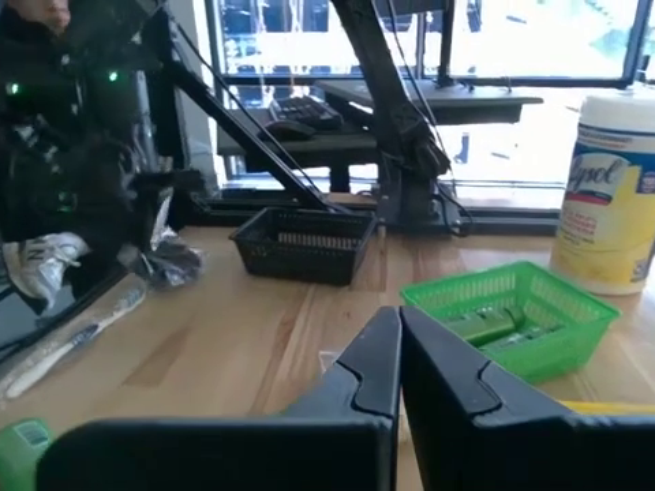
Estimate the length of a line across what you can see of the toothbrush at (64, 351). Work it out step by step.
Physical size: about 17.1 cm
Edge pixels: (6, 397), (145, 289)
Size in the image = sqrt((145 - 6)^2 + (397 - 289)^2) = 176 px
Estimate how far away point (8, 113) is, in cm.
41.4
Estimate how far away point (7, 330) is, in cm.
179.9
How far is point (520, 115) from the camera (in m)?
1.092
